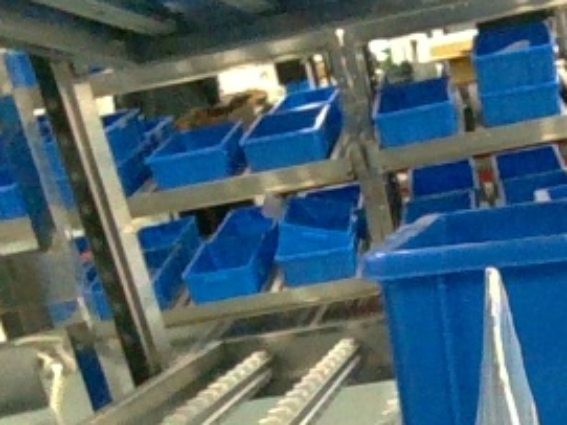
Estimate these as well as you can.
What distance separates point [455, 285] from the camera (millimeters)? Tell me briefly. Point [455, 285] appears at a camera distance of 493 mm.
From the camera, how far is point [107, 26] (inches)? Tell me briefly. The z-distance from the camera to point [107, 26] is 47.6 in.
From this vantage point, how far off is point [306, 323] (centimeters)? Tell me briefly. The z-distance from the camera to point [306, 323] is 135.5 cm.
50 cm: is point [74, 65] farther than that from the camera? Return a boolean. true
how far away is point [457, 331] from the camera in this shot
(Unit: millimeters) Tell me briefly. Looking through the camera, point [457, 331] is about 505 mm away.
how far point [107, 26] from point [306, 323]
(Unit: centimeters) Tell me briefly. Between point [107, 26] and point [306, 323], the distance is 51.4 cm.
